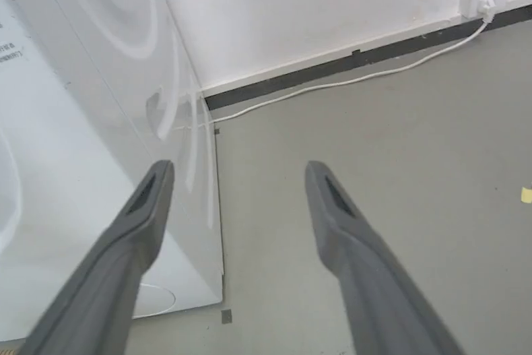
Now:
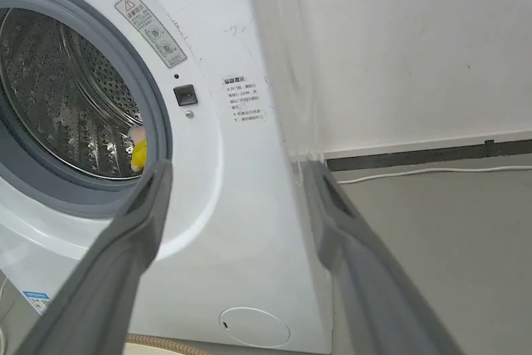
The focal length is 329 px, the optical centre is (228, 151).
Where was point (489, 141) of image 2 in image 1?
[356, 51]
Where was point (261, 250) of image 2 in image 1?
[104, 223]
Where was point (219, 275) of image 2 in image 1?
[70, 261]
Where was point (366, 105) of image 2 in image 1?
[234, 30]
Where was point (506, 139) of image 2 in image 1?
[370, 47]
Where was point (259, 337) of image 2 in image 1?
[147, 307]
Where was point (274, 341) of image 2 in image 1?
[163, 306]
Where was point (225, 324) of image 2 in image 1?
hidden
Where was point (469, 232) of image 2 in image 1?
[345, 144]
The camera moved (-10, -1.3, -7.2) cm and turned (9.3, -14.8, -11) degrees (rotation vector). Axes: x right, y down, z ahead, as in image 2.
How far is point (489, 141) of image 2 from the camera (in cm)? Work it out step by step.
Same point in image 1: (356, 51)
Lens distortion: too large to triangulate
Depth by eye ≈ 79.2 cm
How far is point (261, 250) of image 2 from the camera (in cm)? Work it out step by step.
Same point in image 1: (104, 223)
Lens distortion: small
With the camera's turn undone = (104, 223) rotated by (-9.3, 14.8, 11) degrees = (175, 258)
Parallax in x = 175 - 261 = -86 px
Pixels from centre = 175 - 228 = -53 px
Depth = (focal length * move right - pixels from centre * move ahead) / parallax = (329 * (-10) - (-53) * (-7.2)) / (-86) = (-3290 - 381.6) / (-86) = -3671.6 / (-86) = 42.7 cm
